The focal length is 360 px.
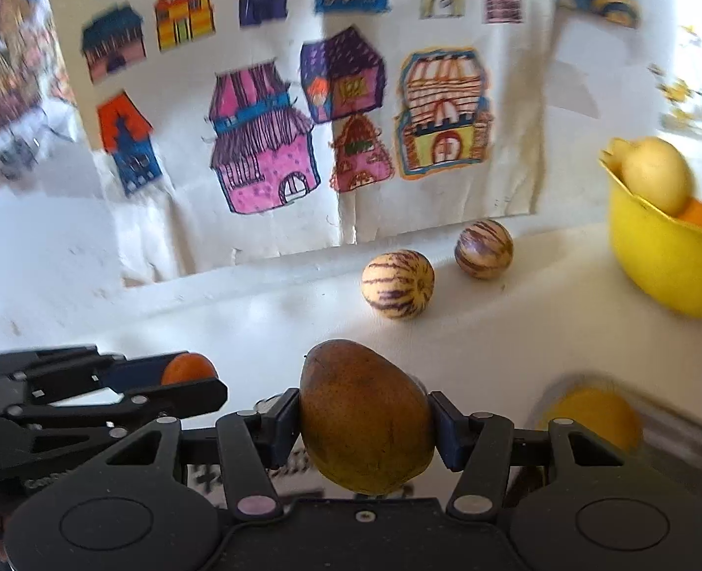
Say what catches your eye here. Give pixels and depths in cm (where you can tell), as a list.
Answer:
- yellow fruit (593, 418)
- orange (187, 367): 17.3 cm
- large brown-green mango (366, 417): 11.0 cm
- metal tray (697, 443)

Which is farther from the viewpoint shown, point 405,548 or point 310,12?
point 310,12

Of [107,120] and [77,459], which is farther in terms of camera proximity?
[107,120]

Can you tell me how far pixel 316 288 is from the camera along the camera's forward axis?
1.032ft

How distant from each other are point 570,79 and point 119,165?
388 mm

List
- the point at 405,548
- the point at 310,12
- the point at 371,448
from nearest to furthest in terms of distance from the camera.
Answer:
the point at 405,548, the point at 371,448, the point at 310,12

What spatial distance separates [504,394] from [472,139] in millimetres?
197

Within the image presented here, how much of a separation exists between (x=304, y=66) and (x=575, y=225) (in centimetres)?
31.4

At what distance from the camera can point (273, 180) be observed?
0.263 m

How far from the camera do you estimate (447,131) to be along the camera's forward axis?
0.871ft

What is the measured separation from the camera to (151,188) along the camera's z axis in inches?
9.68

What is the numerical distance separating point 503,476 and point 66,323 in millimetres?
394

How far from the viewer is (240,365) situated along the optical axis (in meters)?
0.258

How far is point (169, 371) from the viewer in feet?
0.560

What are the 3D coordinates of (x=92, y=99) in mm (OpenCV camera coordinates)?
(-182, -134, 188)

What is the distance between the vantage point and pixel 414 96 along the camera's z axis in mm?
247

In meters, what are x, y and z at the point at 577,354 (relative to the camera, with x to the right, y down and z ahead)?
(0.160, 0.046, 0.222)

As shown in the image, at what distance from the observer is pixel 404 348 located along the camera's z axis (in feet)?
0.833
